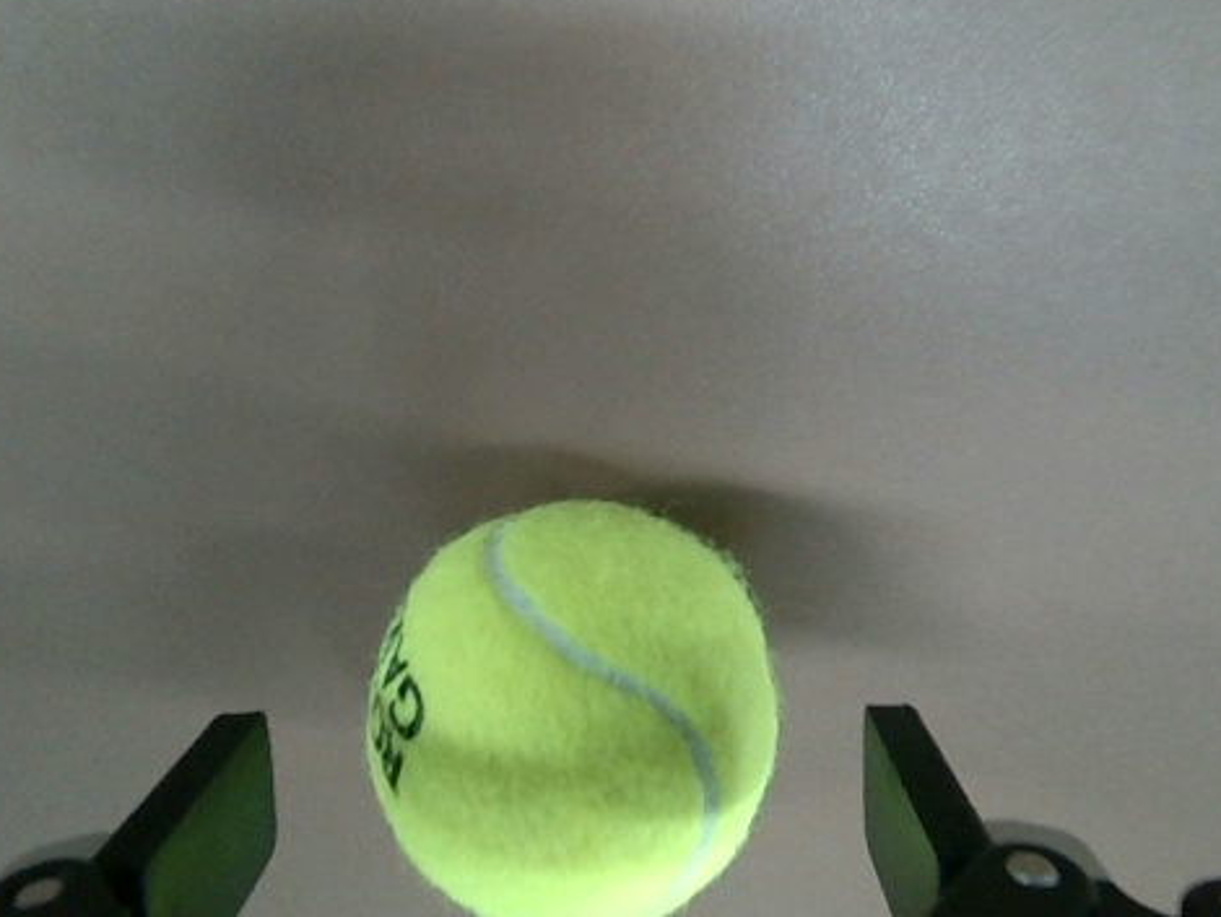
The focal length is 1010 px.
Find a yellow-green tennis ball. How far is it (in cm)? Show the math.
Location: (572, 700)
Endpoints: (369, 758), (772, 683)
Apparent size = √((772 - 369)² + (758 - 683)²) = 410 px
Real size ≈ 6.5 cm
Distance = focal length × real size / apparent size = 1010 × 6.5 / 410 = 16.0 cm
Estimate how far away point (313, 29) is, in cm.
17.1
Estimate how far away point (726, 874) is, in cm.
21.2
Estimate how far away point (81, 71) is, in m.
0.173
